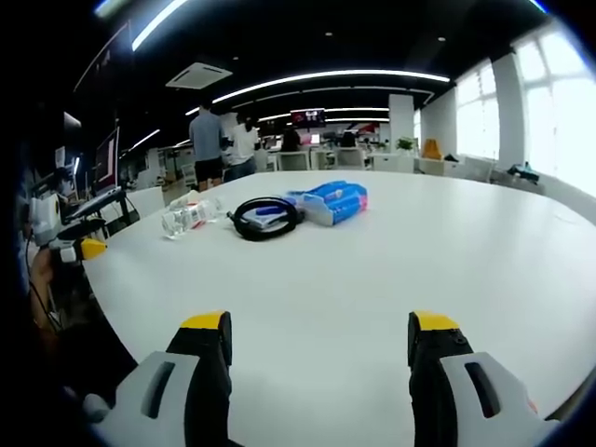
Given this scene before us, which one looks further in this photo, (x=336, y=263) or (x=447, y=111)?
(x=447, y=111)

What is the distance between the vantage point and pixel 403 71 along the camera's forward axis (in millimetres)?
3019

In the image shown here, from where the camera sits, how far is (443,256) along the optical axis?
0.25 m

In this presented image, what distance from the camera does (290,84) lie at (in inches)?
161.82

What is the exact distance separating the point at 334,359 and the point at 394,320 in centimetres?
7.0

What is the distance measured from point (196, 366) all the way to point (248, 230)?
0.982 ft

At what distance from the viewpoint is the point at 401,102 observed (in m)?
4.42

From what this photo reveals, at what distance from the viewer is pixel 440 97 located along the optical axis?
11.580 ft

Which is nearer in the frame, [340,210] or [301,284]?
[301,284]

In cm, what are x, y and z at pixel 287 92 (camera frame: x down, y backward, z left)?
(-370.1, -447.9, 83.7)

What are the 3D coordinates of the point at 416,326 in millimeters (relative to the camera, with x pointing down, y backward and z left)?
(52, -83, -51)

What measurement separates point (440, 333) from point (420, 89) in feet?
19.59

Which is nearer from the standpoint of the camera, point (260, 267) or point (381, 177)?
point (260, 267)

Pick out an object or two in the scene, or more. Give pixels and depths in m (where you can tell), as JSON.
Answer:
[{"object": "coiled black cable", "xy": [264, 218]}, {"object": "blue packet", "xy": [335, 201], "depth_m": 0.379}]

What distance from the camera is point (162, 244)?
329mm

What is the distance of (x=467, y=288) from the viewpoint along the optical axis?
0.18m

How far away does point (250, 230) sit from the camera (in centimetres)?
33.8

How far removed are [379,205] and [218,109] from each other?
577.7cm
